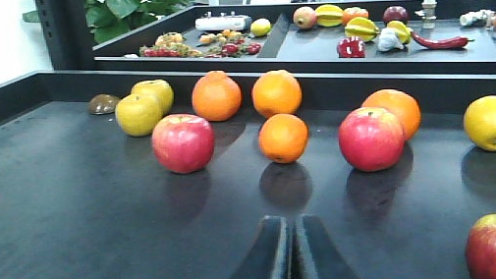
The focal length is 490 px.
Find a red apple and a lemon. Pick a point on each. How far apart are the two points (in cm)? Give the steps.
Red apple: pixel (183, 137), depth ≈ 71.1 cm
Lemon: pixel (492, 119), depth ≈ 71.5 cm
Gap across the image ≈ 45.4 cm
Depth gap = 71.5 - 71.1 = 0.4 cm
Distance = sqrt(gap across the image^2 + depth gap^2) = sqrt(45.4^2 + 0.4^2) = 45.4 cm
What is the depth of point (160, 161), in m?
0.738
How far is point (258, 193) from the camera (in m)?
0.684
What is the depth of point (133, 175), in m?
0.758
